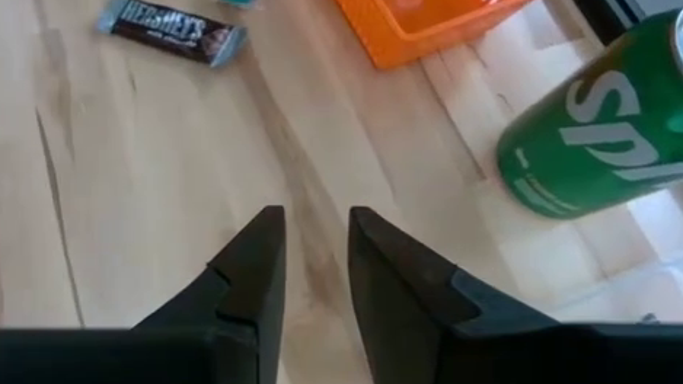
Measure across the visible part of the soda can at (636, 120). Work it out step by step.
Real size ~ 6.3 cm
Opposite edges: (610, 47), (661, 188)
Size in pixels = sqrt((661 - 610)**2 + (188 - 47)**2) = 150 px
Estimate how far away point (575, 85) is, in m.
0.21
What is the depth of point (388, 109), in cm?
28.6
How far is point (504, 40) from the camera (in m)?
0.31
